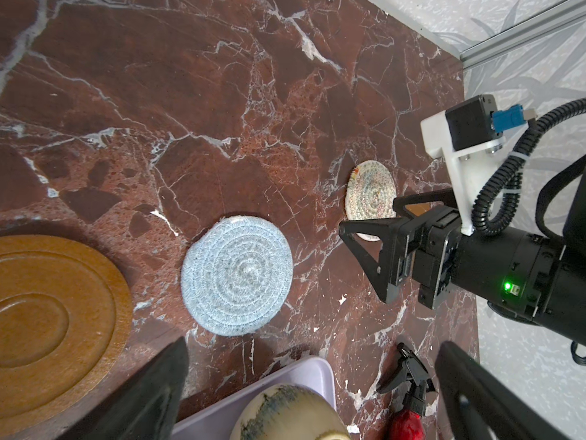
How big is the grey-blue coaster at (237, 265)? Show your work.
Real size ≈ 10.3 cm
Edges: (202, 236), (273, 315)
Size in pixels = √((273 − 202)² + (315 − 236)²) = 106 px
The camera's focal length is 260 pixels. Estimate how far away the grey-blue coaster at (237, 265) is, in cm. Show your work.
Distance = focal length × real size ÷ size in pixels = 260 × 10.3 ÷ 106 = 25.3 cm
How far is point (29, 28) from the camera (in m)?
0.169
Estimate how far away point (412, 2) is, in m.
0.454
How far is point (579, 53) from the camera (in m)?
0.483
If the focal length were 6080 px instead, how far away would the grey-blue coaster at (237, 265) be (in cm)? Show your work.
Distance = focal length × real size ÷ size in pixels = 6080 × 10.3 ÷ 106 = 590.8 cm
